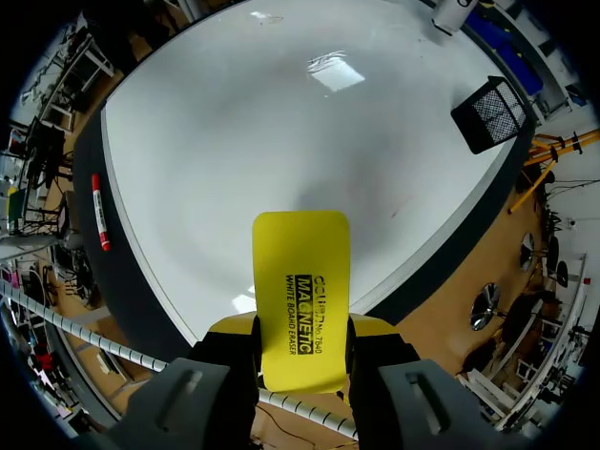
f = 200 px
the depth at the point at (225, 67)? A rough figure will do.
20 cm

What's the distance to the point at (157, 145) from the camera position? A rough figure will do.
20 cm

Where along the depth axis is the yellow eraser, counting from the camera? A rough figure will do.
9 cm

